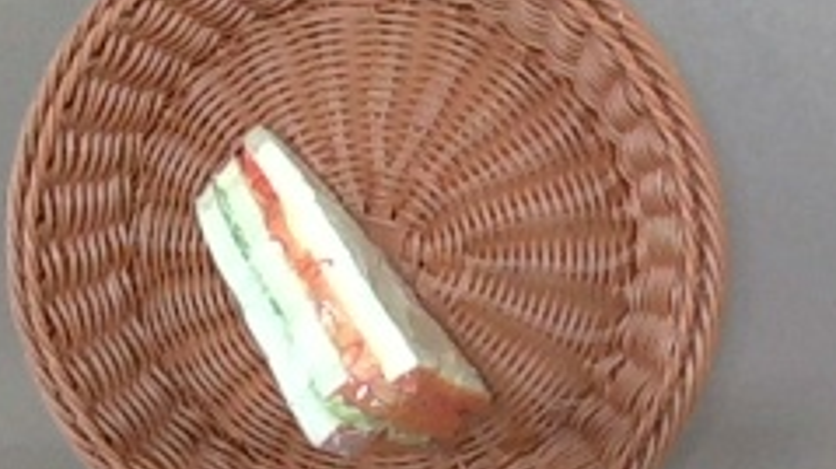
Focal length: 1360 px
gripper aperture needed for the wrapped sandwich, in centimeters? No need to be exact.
around 6 cm
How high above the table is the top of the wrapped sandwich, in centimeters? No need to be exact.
around 12 cm
